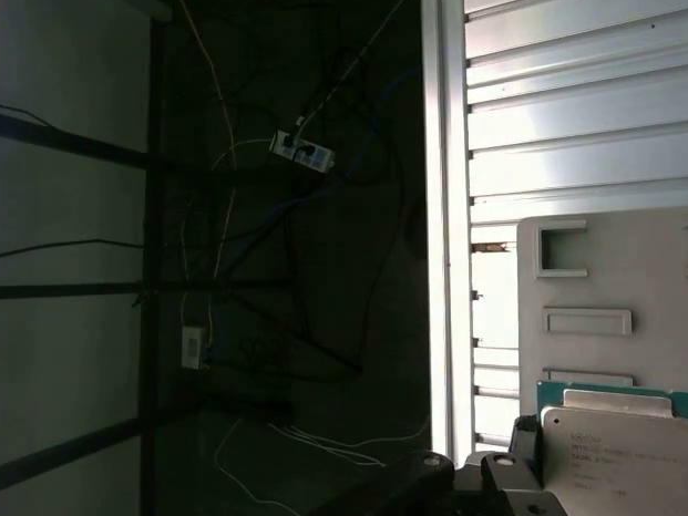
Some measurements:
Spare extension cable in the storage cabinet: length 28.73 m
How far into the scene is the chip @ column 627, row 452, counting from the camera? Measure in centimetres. 11.3
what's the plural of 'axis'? The plural of 'axis' is 'axes'.
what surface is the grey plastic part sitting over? Ridged silver metal
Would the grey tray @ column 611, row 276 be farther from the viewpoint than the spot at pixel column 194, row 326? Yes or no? no
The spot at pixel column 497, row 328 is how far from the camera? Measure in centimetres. 32.8
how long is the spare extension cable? The spare extension cable is 28.73 m long.
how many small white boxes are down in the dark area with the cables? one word Two
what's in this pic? A flat silver metal piece with small engraved text and a teal edge is by black gripper parts, over a grey plastic part on ridged metal, with a dark floor and loose cables to the left.
